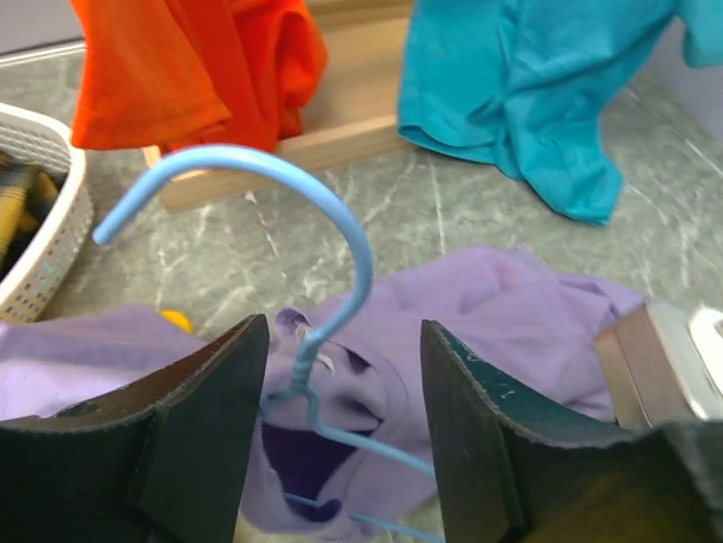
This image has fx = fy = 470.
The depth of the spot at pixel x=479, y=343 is 39.8cm.
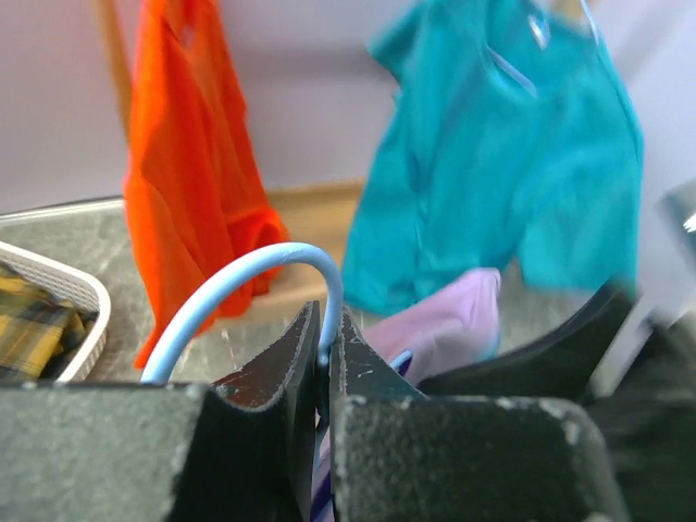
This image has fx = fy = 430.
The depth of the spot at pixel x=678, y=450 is 13.0cm.
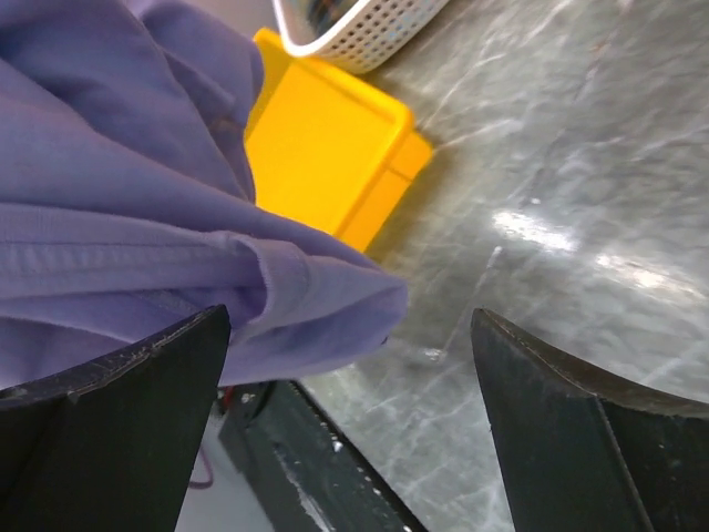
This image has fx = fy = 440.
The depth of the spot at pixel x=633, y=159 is 28.7cm.
